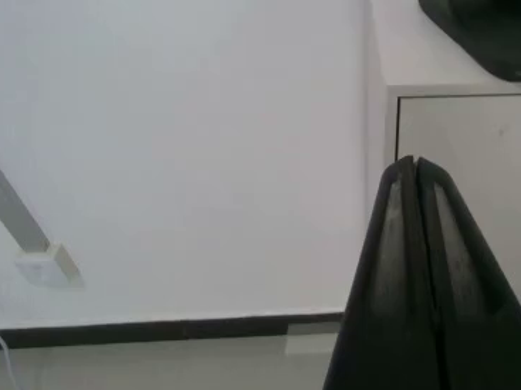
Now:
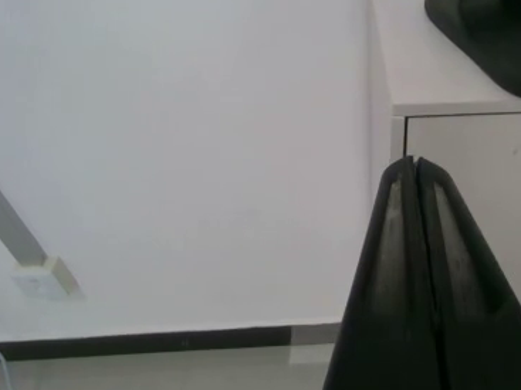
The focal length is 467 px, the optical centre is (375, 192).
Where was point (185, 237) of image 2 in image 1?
[185, 225]
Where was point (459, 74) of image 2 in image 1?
[448, 59]
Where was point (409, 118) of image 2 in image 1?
[401, 98]
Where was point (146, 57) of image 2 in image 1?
[152, 48]
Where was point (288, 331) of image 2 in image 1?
[285, 321]
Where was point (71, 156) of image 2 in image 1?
[76, 144]
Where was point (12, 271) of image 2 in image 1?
[15, 257]
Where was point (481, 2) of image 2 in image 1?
out of view
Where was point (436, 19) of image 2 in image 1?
[428, 9]
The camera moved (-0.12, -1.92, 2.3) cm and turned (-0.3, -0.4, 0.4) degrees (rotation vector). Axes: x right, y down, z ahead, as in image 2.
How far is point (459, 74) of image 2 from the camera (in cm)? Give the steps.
Same point in image 1: (448, 59)
Lens distortion: small
Corrected for the turn = (448, 59) rotated by (0.3, 0.4, -0.4) degrees = (451, 56)
Parallax in y = 56 - 74 = -18 px
Pixels from centre = 56 - 192 = -136 px
Depth = (focal length * move down - pixels from centre * move ahead) / parallax = (467 * (-1.92) - (-136) * 2.3) / (-18) = (-896.64 - (-312.8)) / (-18) = -583.84 / (-18) = 32.4 cm
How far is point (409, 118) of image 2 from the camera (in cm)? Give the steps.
Same point in image 1: (401, 98)
Lens distortion: small
Corrected for the turn = (401, 98) rotated by (0.3, 0.4, -0.4) degrees = (404, 95)
Parallax in y = 95 - 118 = -23 px
Pixels from centre = 95 - 192 = -97 px
Depth = (focal length * move down - pixels from centre * move ahead) / parallax = (467 * (-1.92) - (-97) * 2.3) / (-23) = (-896.64 - (-223.1)) / (-23) = -673.54 / (-23) = 29.3 cm
